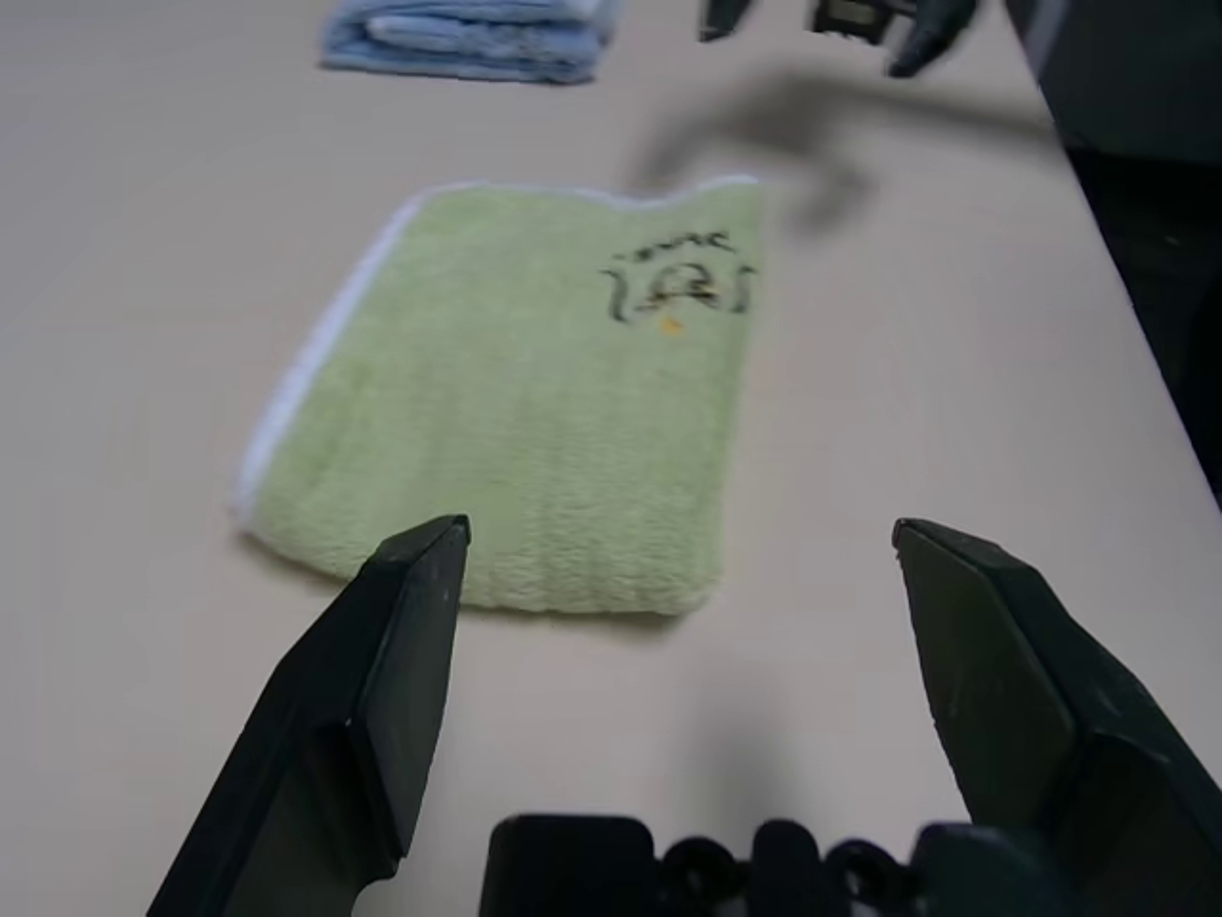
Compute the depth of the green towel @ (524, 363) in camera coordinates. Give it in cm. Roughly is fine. 25 cm
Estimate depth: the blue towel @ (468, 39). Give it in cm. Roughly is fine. 45 cm
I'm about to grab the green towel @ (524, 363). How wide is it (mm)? 143 mm
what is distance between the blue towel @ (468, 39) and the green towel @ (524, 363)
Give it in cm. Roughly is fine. 31 cm
